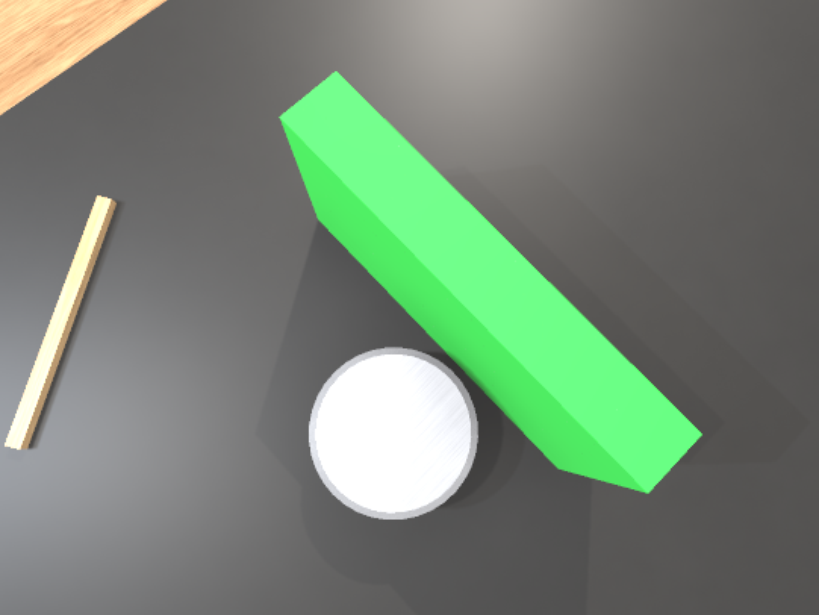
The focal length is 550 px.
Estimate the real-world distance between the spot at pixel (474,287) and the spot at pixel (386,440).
10.2 cm
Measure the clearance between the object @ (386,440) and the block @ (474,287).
0.9 cm
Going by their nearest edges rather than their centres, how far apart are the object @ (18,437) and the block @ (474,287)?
11.9 cm
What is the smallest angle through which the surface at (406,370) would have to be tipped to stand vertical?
90 degrees
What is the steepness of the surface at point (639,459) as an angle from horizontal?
0 degrees
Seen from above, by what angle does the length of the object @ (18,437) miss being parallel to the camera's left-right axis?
76 degrees
